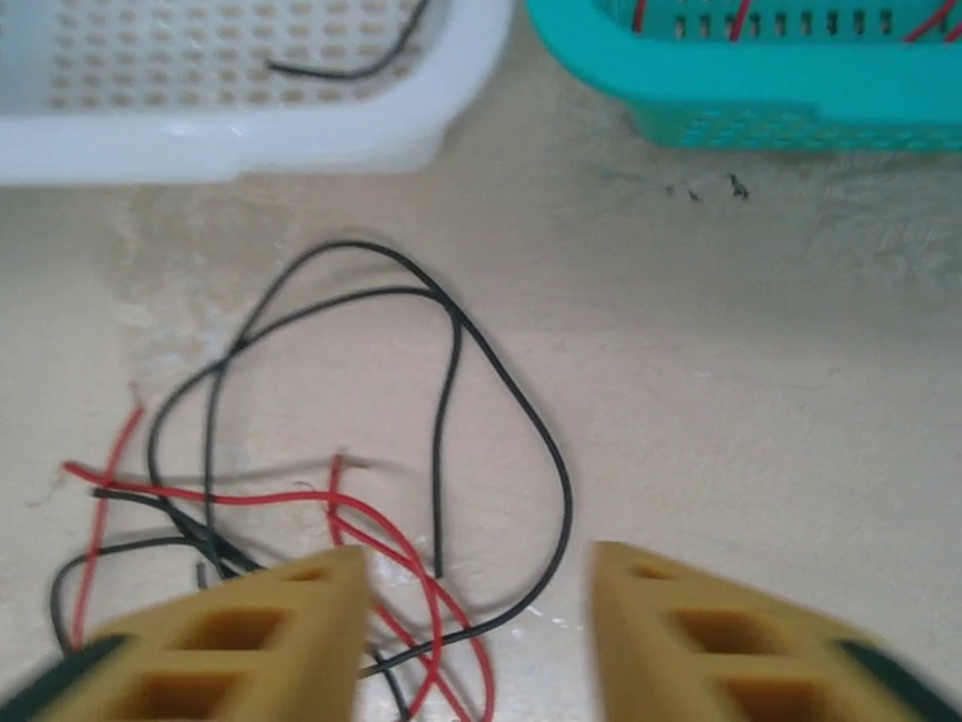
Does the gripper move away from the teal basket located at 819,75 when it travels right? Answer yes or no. no
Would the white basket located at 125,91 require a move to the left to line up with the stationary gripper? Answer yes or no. no
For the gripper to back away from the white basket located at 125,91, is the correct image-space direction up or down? down
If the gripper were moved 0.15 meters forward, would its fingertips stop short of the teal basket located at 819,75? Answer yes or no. no
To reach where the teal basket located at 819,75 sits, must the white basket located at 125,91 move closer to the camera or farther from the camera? closer
